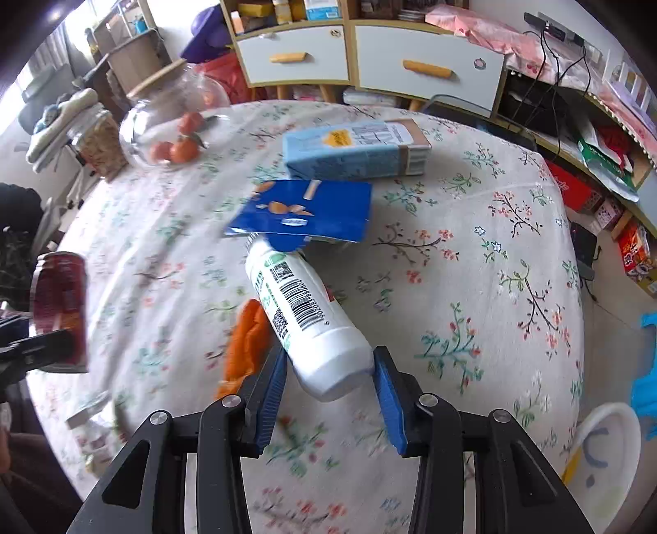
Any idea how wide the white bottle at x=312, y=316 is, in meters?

The white bottle at x=312, y=316: about 0.032 m.

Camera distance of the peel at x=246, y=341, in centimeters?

13.9 cm or so.

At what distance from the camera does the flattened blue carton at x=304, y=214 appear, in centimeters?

15.3 cm.

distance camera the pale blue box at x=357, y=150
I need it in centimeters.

About 17.0 cm.

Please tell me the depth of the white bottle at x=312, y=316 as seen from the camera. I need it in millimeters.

Maybe 112 mm.

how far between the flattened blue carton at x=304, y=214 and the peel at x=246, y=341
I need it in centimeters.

Approximately 8.5 cm.

